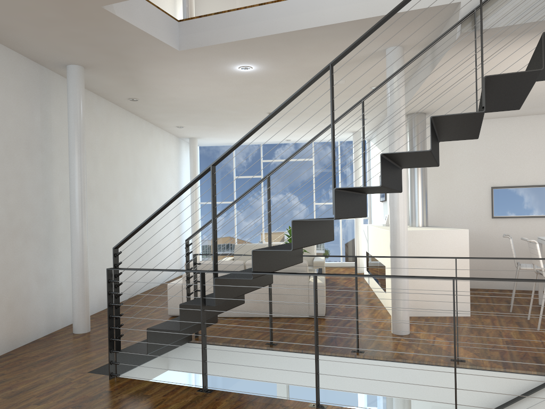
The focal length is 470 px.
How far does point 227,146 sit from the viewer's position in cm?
929

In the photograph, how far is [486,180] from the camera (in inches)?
241

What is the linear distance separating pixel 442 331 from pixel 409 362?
89 centimetres

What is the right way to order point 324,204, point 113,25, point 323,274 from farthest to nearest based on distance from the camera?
point 324,204, point 113,25, point 323,274

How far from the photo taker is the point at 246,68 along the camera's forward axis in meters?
4.43

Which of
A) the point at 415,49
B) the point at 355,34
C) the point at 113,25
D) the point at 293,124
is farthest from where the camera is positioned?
the point at 293,124

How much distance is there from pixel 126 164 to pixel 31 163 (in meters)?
2.02

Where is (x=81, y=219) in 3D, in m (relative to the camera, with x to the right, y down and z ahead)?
(-1.71, 0.03, 4.23)

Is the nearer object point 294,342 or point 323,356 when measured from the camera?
point 323,356

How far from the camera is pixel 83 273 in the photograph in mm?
4243

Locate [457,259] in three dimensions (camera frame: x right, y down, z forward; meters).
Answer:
(1.80, 0.41, 4.58)

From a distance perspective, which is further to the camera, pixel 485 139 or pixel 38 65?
pixel 485 139

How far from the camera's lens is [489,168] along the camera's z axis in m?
6.10

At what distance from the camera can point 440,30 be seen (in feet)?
11.8

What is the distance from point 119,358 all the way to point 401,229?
2.39m

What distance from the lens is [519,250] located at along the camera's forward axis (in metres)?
5.99

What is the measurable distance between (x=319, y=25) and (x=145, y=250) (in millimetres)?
4212

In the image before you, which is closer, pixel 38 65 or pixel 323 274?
pixel 323 274

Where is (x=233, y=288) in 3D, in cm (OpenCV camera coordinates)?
(-25, 46, 301)

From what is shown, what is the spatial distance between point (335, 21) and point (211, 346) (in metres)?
2.69

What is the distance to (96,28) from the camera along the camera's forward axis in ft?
11.2

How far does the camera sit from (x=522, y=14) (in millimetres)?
2976

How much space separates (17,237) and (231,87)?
8.45ft
